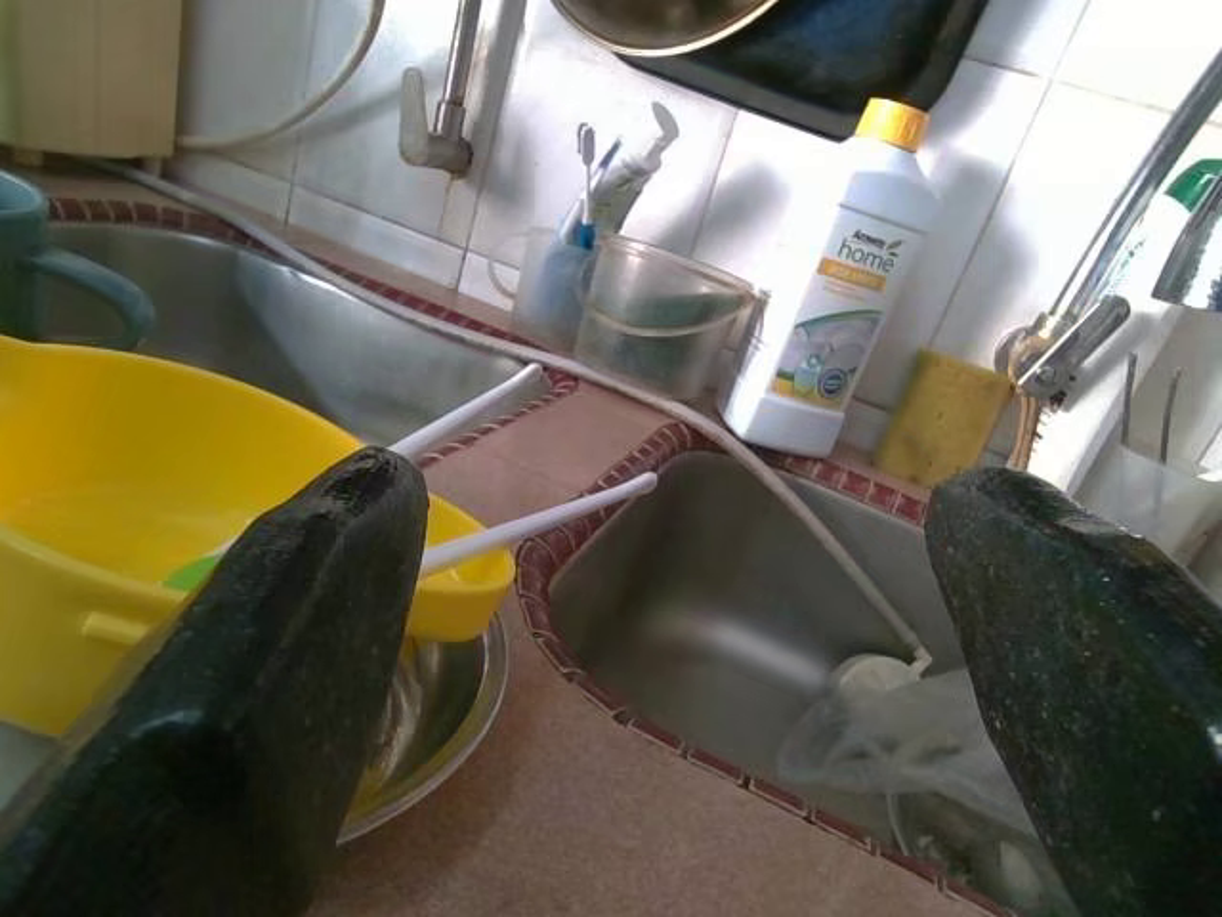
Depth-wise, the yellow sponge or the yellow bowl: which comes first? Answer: yellow bowl
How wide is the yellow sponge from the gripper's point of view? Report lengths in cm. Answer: 6
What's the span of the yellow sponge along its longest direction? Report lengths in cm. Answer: 9
